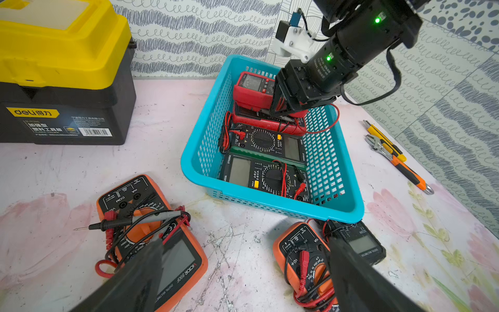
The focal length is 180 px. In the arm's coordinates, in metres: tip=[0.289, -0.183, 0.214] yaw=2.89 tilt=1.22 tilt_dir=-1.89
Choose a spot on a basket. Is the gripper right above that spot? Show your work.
Basket: pixel (336, 204)
Where the gripper would land: (216, 294)
Offset right in the image ~ 0.172 m
Offset up in the image ~ 0.104 m
Image right, in the arm's axes = (cos(yaw), sin(yaw)) = (cos(2.89), sin(2.89)) = (-0.969, 0.249)
Image up, in the arm's axes = (-sin(yaw), cos(yaw)) = (-0.249, -0.969)
Move = offset right * image right + offset up * image up = 0.172 * (-0.969, 0.249) + 0.104 * (-0.249, -0.969) = (-0.193, -0.058) m
Target = tip + move = (0.289, -0.183) + (-0.193, -0.058) = (0.096, -0.241) m
Distance to move = sqrt((-0.193)**2 + (-0.058)**2) = 0.202 m
Lined up (within 0.02 m)? 0.202 >= 0.02, so no
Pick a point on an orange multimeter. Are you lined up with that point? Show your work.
Orange multimeter: pixel (137, 197)
Where the gripper would land: (216, 294)
Offset right in the image ~ -0.130 m
Offset up in the image ~ 0.099 m
Image right, in the arm's axes = (cos(yaw), sin(yaw)) = (cos(2.89), sin(2.89)) = (-0.969, 0.249)
Image up, in the arm's axes = (-sin(yaw), cos(yaw)) = (-0.249, -0.969)
Move = offset right * image right + offset up * image up = -0.130 * (-0.969, 0.249) + 0.099 * (-0.249, -0.969) = (0.101, -0.128) m
Target = tip + move = (0.289, -0.183) + (0.101, -0.128) = (0.390, -0.311) m
Distance to move = sqrt(0.101**2 + (-0.128)**2) = 0.163 m
Lined up (within 0.02 m)? 0.163 >= 0.02, so no
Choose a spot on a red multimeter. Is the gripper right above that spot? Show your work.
Red multimeter: pixel (253, 88)
Where the gripper would land: (216, 294)
Offset right in the image ~ 0.034 m
Offset up in the image ~ 0.336 m
Image right, in the arm's axes = (cos(yaw), sin(yaw)) = (cos(2.89), sin(2.89)) = (-0.969, 0.249)
Image up, in the arm's axes = (-sin(yaw), cos(yaw)) = (-0.249, -0.969)
Move = offset right * image right + offset up * image up = 0.034 * (-0.969, 0.249) + 0.336 * (-0.249, -0.969) = (-0.117, -0.317) m
Target = tip + move = (0.289, -0.183) + (-0.117, -0.317) = (0.172, -0.500) m
Distance to move = sqrt((-0.117)**2 + (-0.317)**2) = 0.338 m
Lined up (within 0.02 m)? 0.338 >= 0.02, so no
